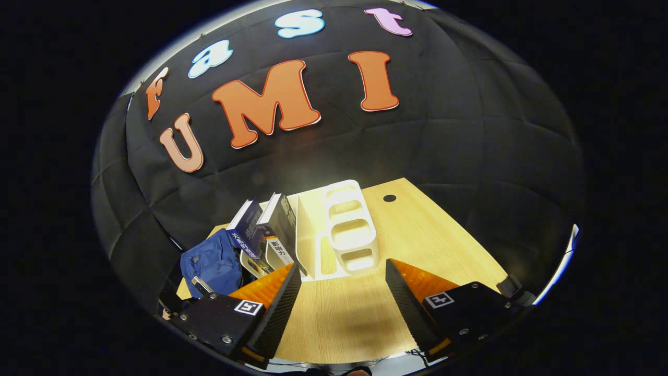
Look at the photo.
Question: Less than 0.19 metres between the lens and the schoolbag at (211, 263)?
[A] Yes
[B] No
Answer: [B] No

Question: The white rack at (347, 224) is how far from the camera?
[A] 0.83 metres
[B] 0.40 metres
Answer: [B] 0.40 metres

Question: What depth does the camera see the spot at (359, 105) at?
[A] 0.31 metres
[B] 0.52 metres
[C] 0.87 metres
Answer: [B] 0.52 metres

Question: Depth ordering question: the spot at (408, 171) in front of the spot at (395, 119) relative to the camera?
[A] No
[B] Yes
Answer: [A] No

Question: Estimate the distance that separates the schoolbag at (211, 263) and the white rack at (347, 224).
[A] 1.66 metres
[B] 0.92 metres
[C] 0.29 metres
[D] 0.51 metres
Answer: [D] 0.51 metres

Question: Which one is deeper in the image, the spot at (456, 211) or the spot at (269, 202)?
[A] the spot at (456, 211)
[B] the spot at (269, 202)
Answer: [A] the spot at (456, 211)

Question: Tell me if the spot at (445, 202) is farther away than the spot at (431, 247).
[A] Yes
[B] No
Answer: [A] Yes

